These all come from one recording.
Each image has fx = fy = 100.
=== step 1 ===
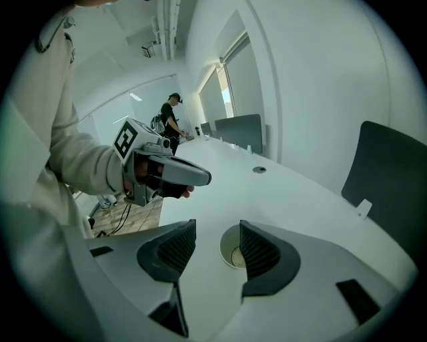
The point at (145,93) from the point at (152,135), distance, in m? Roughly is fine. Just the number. 2.67
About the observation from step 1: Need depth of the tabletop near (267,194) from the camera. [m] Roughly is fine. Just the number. 0.31
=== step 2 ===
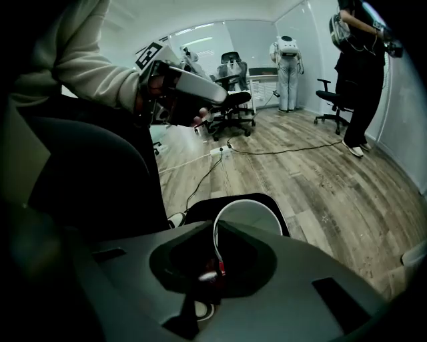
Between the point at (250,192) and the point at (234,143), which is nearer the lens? point at (250,192)
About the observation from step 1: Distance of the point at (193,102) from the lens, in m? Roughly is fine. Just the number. 2.05
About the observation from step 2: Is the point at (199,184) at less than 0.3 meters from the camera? no
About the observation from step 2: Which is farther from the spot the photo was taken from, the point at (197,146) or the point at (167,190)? point at (197,146)
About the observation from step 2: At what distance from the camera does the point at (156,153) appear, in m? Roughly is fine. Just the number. 1.37
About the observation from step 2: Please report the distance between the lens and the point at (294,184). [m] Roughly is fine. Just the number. 0.47
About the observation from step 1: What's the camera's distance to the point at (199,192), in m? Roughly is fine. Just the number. 0.41
